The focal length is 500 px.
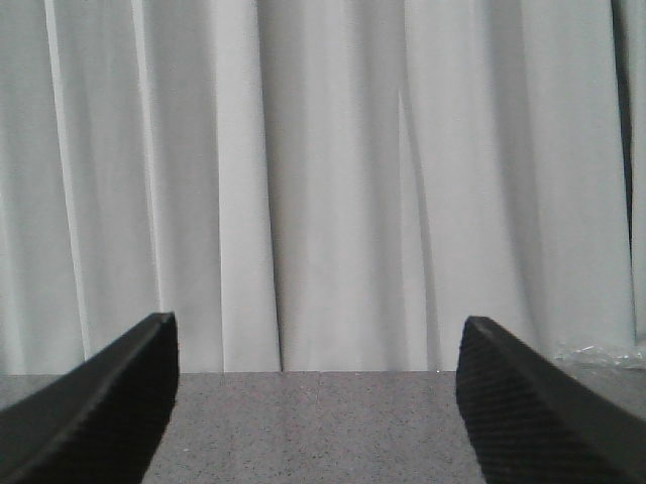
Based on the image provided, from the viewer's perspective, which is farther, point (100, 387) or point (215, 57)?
point (215, 57)

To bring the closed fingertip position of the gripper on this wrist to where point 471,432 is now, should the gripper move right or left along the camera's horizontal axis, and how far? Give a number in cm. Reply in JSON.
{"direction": "right", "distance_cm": 3.4}

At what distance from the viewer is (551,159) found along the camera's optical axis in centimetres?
75.5

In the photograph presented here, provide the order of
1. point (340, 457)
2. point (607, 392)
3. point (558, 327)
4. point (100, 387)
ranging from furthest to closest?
point (558, 327)
point (607, 392)
point (340, 457)
point (100, 387)

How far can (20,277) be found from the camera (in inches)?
31.94

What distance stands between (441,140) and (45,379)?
74.4cm

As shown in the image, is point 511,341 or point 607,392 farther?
point 607,392

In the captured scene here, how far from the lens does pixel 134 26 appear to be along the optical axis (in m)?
0.757

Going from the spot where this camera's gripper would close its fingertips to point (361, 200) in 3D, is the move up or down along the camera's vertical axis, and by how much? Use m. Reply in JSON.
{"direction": "up", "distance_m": 0.069}

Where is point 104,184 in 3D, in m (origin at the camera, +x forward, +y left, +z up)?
(0.788, 0.337, 0.065)

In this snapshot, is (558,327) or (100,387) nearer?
(100,387)

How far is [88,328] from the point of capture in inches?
32.13

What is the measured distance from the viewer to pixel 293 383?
0.758 m

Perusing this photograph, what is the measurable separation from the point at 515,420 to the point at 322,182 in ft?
2.285

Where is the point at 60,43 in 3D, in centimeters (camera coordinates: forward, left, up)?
(75.6, 38.8, 27.2)

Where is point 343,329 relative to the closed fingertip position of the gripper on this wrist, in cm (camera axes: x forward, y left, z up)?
(69.0, -3.8, -13.9)

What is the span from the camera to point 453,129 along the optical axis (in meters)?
0.750

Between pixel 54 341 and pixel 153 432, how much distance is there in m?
0.849

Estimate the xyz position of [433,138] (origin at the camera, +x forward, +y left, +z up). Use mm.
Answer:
(759, -172, 132)

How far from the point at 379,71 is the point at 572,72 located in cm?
27.9

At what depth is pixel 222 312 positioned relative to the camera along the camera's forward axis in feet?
2.633

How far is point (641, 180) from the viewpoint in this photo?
2.405ft

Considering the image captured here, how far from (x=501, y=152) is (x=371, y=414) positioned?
41.9cm

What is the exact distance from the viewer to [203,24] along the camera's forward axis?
75.1 centimetres

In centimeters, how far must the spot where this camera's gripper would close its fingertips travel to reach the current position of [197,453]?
56.4

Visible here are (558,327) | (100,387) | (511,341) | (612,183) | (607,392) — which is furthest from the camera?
(558,327)

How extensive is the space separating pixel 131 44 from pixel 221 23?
14.8cm
